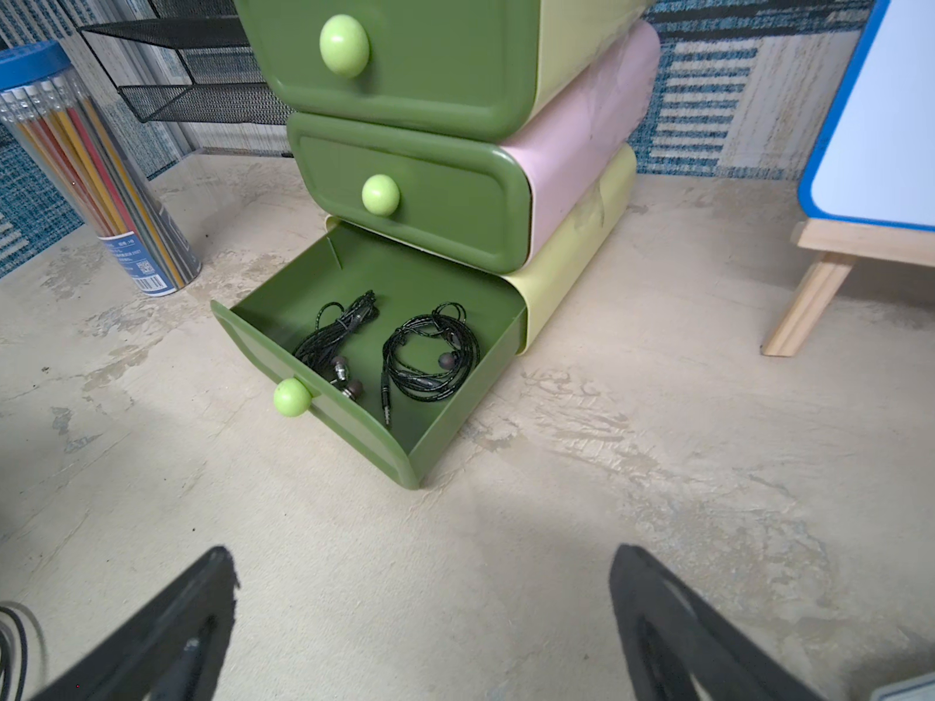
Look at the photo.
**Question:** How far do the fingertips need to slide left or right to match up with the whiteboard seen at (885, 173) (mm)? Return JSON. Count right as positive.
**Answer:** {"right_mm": 239}

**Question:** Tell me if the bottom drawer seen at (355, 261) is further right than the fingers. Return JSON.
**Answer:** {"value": false}

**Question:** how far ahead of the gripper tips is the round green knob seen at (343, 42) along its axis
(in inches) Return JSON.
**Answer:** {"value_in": 6.8}

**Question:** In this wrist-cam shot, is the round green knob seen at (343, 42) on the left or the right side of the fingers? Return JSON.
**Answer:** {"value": "left"}

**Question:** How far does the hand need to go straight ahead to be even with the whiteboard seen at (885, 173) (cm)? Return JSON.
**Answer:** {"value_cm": 16.1}

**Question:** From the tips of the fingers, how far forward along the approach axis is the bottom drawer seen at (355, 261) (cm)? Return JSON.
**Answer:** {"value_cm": 32.2}

